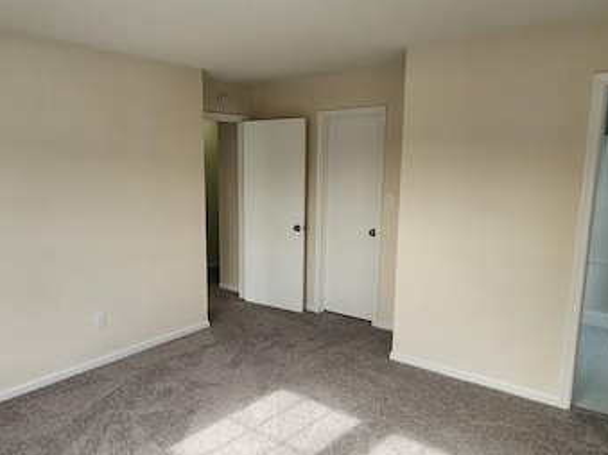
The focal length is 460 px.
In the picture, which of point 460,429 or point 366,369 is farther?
point 366,369

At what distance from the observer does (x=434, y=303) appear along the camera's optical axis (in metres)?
3.45

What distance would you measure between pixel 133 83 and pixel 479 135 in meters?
2.47

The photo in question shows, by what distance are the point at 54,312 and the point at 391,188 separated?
2.93 meters

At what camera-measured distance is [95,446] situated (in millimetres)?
2358

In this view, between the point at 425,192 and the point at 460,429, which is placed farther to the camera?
the point at 425,192

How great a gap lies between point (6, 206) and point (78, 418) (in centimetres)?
137

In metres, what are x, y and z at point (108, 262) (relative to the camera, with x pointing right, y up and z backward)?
(-1.49, -0.27, -3.35)

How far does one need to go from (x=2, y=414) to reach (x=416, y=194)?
10.1ft

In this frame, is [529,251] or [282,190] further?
[282,190]

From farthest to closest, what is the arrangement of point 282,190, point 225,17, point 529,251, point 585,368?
1. point 282,190
2. point 585,368
3. point 529,251
4. point 225,17

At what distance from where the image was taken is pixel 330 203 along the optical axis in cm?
467

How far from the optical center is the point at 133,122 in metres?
3.43

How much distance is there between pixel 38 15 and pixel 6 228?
1.27 m

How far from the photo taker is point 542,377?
3100 millimetres

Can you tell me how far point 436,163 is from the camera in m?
3.34

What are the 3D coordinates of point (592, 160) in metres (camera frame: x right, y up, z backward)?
(1.60, 0.37, -2.83)

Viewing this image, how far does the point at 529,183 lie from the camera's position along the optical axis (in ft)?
9.92

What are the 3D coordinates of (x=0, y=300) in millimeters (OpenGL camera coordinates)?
(-1924, -462, -2723)

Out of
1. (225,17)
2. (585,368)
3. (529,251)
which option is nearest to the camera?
(225,17)

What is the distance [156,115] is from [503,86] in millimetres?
2457

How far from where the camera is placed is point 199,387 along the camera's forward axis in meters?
3.06

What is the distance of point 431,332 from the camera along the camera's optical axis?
137 inches
